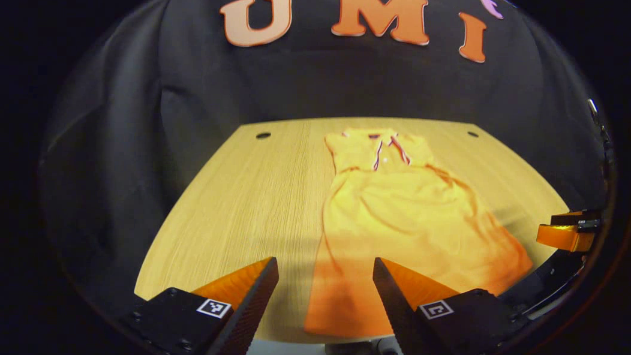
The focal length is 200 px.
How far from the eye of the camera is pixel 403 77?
18.14 inches

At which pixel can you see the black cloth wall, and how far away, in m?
[313, 80], 0.472 m

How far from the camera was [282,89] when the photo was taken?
49.4 centimetres

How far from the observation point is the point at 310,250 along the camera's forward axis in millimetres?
243

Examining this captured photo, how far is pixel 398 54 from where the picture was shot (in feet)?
1.341

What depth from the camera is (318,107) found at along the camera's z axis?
0.543 meters

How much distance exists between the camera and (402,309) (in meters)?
0.069

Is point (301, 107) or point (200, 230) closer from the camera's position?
point (200, 230)

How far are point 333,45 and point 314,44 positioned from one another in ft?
0.166

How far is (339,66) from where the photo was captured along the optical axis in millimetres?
440

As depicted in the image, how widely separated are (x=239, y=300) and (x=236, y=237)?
212mm

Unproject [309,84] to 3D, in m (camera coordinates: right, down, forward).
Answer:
(-0.019, -0.297, 0.484)

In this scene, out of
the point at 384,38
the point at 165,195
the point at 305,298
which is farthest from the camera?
the point at 165,195

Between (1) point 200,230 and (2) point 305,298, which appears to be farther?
(1) point 200,230

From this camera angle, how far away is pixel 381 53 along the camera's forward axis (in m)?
0.407

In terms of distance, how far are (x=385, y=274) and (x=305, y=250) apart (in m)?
0.154

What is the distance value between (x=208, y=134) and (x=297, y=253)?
22.01 inches

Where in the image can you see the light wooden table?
(254, 200)

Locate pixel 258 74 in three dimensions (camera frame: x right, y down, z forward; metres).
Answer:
(-0.167, -0.333, 0.455)
